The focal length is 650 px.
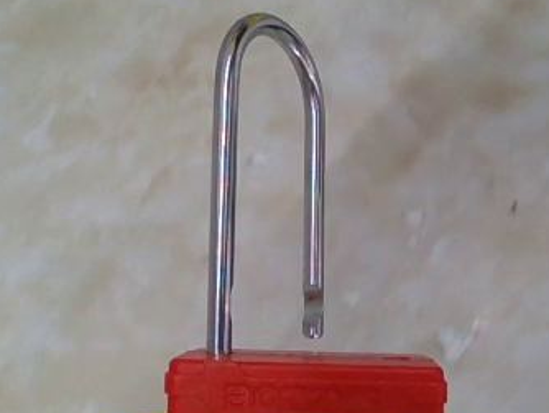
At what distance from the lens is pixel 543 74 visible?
1.042ft

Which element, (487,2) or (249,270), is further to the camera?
(487,2)

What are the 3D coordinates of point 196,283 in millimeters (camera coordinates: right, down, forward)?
(-31, 31, 258)

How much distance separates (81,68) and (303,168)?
0.124 m

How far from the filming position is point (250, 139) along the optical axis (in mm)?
298

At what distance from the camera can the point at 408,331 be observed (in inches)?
9.65

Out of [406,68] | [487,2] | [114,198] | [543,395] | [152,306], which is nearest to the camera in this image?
[543,395]

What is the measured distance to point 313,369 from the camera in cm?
8.7

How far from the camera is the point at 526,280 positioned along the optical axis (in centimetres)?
25.6

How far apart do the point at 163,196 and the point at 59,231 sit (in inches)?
1.77

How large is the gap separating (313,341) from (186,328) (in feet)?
0.160

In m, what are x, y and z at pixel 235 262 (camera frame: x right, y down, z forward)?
(-0.015, 0.023, 0.263)

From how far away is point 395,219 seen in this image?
273mm

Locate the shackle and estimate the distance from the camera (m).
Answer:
(268, 153), 0.293 m

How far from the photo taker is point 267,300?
9.98 inches

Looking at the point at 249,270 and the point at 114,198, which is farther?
the point at 114,198

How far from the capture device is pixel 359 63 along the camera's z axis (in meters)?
0.323

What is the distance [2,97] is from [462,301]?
0.231 meters
